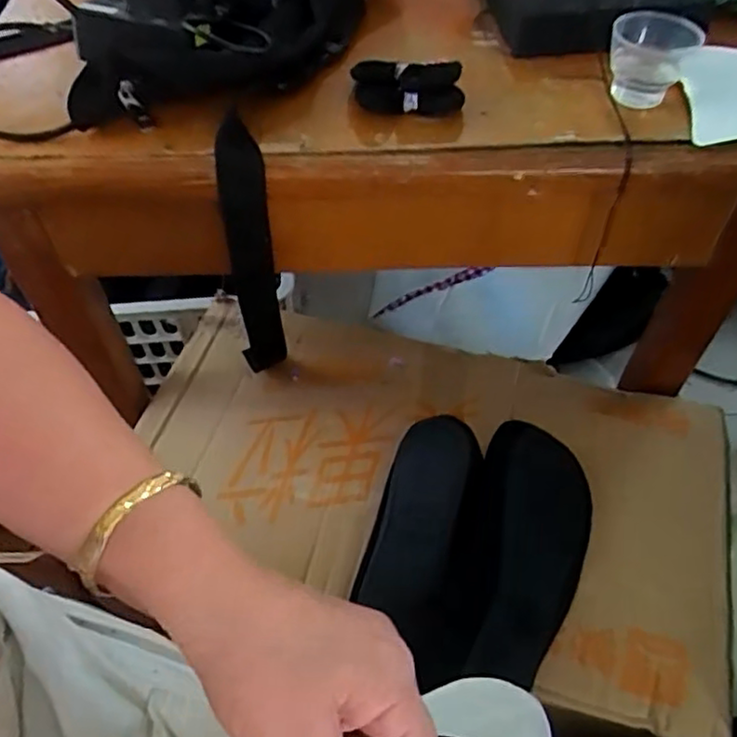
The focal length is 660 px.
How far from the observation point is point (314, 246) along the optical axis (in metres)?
0.483

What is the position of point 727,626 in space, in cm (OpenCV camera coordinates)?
(28.9, 20.8, 52.7)

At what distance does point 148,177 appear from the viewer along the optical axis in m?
0.426

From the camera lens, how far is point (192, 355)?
69.8 centimetres

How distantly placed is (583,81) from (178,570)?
1.389 feet

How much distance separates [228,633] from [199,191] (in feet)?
0.945

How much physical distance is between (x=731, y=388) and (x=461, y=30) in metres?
0.762

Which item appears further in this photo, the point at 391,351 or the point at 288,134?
the point at 391,351

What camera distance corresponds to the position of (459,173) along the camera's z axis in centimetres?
43.1

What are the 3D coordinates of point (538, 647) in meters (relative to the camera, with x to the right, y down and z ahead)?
(0.125, 0.205, 0.482)

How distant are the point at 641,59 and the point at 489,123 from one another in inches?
4.53

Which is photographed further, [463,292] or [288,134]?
[463,292]

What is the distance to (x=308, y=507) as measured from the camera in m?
0.577

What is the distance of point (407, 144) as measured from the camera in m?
0.432

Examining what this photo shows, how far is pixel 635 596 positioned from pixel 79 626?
41.2 centimetres

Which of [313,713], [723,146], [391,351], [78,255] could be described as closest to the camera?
[313,713]

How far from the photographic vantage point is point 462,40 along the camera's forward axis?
19.87 inches

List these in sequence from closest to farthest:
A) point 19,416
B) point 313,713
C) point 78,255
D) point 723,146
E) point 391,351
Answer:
1. point 313,713
2. point 19,416
3. point 723,146
4. point 78,255
5. point 391,351

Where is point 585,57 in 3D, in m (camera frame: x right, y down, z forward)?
(0.164, -0.235, 0.501)

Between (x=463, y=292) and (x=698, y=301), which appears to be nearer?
(x=698, y=301)

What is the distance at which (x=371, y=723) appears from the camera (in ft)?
0.807

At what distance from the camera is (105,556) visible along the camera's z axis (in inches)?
10.31

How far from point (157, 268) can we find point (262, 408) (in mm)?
183
